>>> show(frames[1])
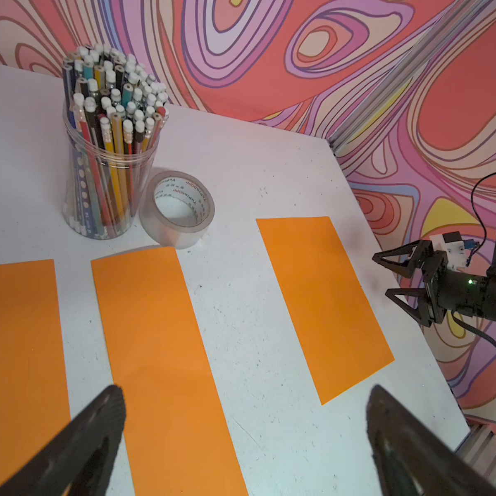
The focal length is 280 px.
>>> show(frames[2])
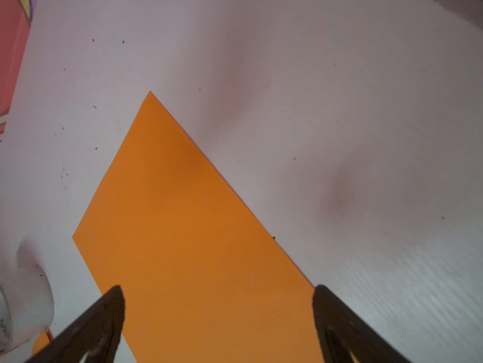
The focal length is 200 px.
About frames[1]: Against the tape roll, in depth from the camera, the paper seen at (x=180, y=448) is closer.
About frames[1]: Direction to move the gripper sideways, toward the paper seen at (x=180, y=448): left.
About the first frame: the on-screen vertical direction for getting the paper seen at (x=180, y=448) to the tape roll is up
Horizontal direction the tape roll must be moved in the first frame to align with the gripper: right.
